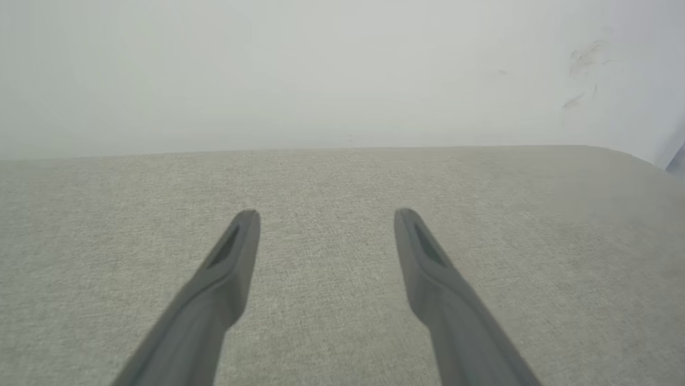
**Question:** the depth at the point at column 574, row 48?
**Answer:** 63.4 cm

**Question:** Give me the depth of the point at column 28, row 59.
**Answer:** 41.2 cm

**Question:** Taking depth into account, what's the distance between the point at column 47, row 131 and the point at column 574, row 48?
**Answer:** 88.1 cm

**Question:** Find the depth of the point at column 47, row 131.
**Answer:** 46.2 cm

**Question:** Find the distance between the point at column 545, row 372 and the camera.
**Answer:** 19.2 cm

